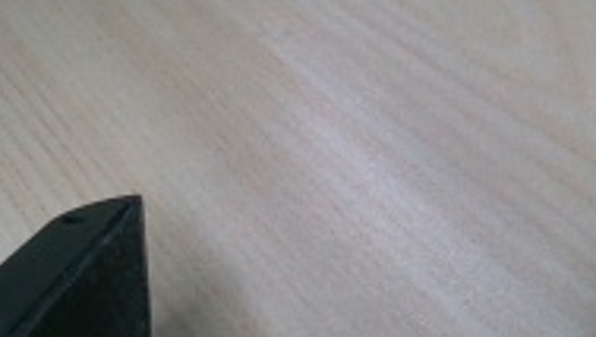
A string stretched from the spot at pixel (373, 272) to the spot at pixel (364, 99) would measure 34 mm.
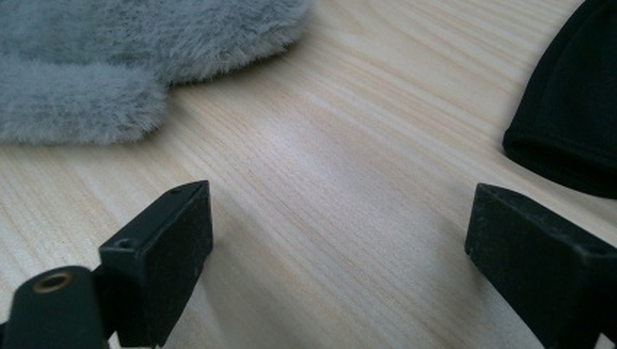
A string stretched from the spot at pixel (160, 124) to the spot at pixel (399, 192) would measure 94 mm.
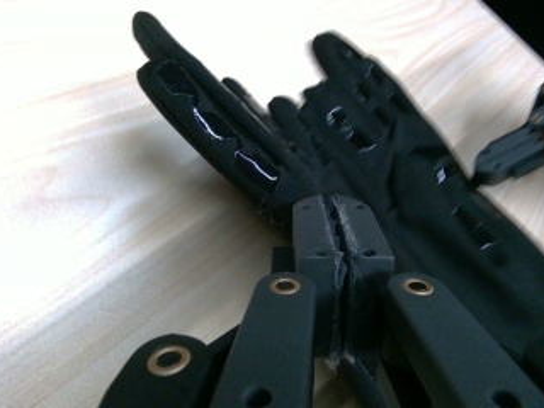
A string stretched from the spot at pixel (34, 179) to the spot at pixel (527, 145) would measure 250 mm.
